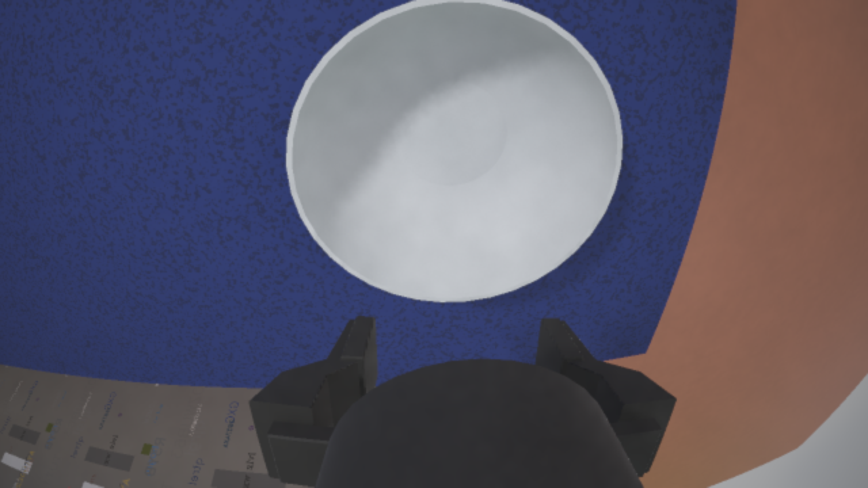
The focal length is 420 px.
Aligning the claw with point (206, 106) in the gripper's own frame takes fifteen centimetres left and ten centimetres up.
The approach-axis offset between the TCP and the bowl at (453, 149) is thirteen centimetres.
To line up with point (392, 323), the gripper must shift left.
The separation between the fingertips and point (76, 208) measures thirty-three centimetres.
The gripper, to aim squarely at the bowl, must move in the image up.
